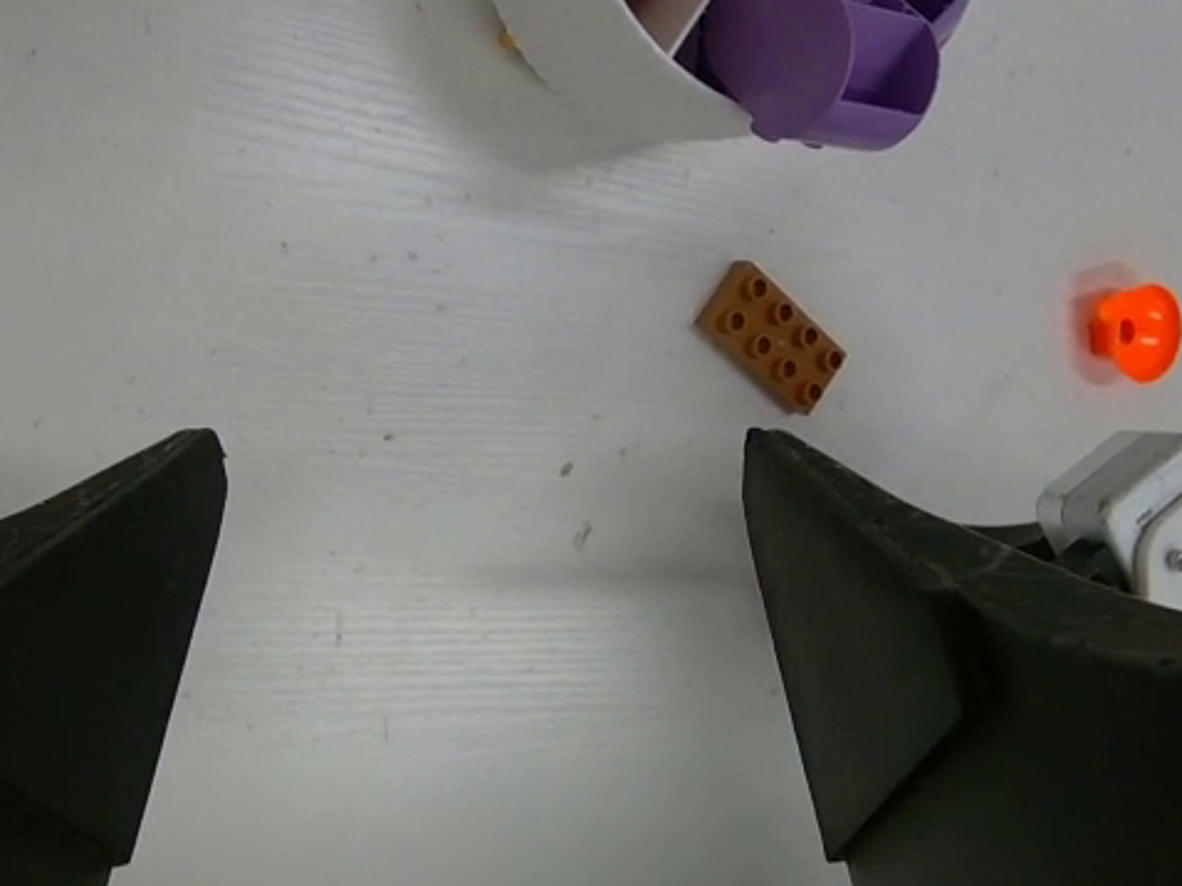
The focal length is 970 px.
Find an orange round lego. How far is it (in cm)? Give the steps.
Pixel: (1136, 325)
Opposite edges: (1137, 288), (1137, 379)
Size in pixels = 379 - 288 = 91 px
Physical size ≈ 4.3 cm
Distance = focal length × physical size / size in pixels = 970 × 4.3 / 91 = 45.8 cm
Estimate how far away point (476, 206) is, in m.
0.342
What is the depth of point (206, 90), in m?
0.305
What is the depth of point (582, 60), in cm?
28.8
